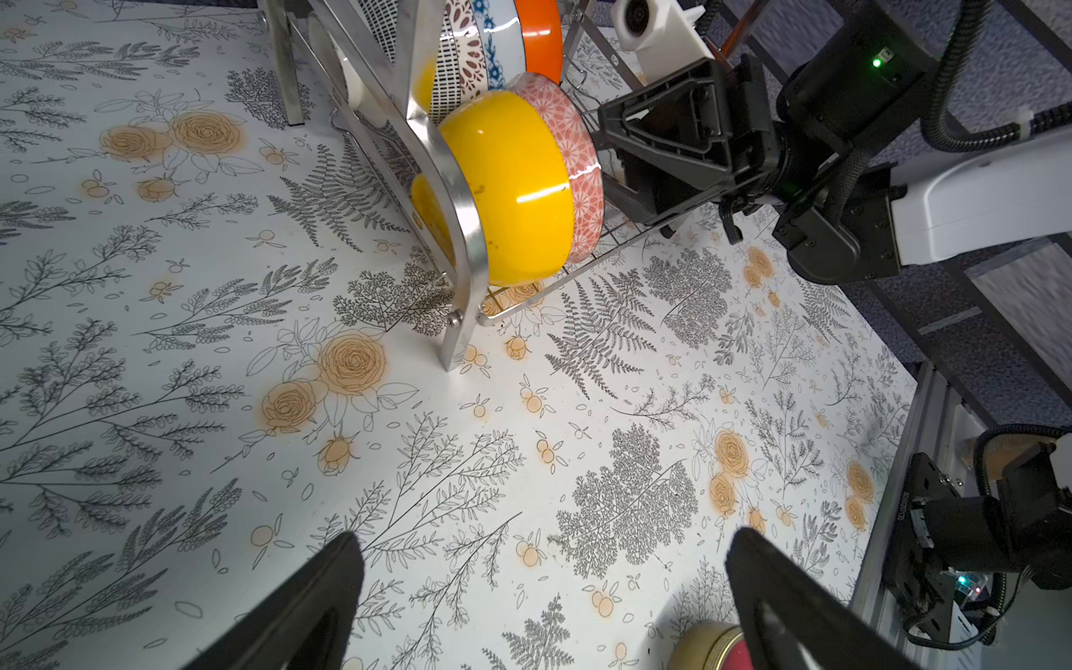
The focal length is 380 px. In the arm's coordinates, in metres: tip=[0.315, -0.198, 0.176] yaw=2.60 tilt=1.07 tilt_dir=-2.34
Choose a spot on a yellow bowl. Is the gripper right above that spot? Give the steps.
Yellow bowl: pixel (500, 140)
Where the gripper would land: (439, 566)
Offset right in the image ~ -0.017 m, ignoring height (the point only appears right of the landing spot because of the viewpoint)
Offset up in the image ~ 0.175 m
Image right, in the arm's axes = (cos(yaw), sin(yaw)) = (cos(2.60), sin(2.60)) = (-0.857, 0.516)
Image up, in the arm's axes = (-sin(yaw), cos(yaw)) = (-0.516, -0.857)
Move = offset right * image right + offset up * image up = -0.017 * (-0.857, 0.516) + 0.175 * (-0.516, -0.857) = (-0.076, -0.159) m
New position = tip + move = (0.315, -0.198) + (-0.076, -0.159) = (0.239, -0.357) m
Distance to move = sqrt((-0.076)**2 + (-0.159)**2) = 0.176 m
Lined up (within 0.02 m)? 0.176 >= 0.02, so no
